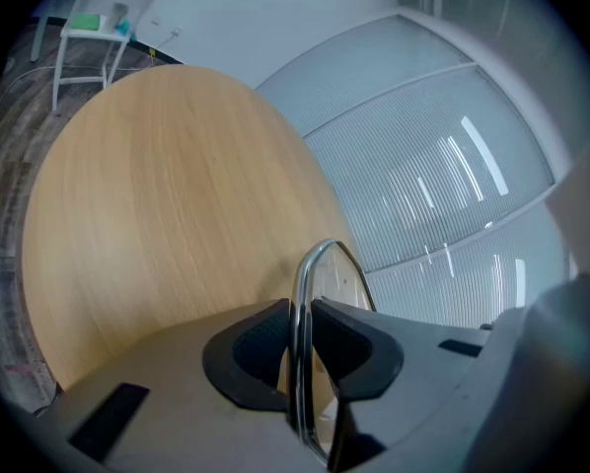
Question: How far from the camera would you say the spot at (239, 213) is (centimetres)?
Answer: 16.4 centimetres.

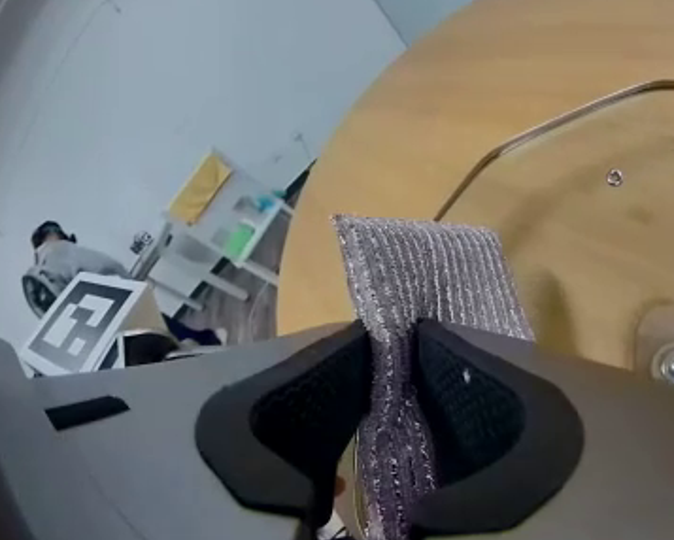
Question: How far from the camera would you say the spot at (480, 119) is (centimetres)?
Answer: 26.5 centimetres.

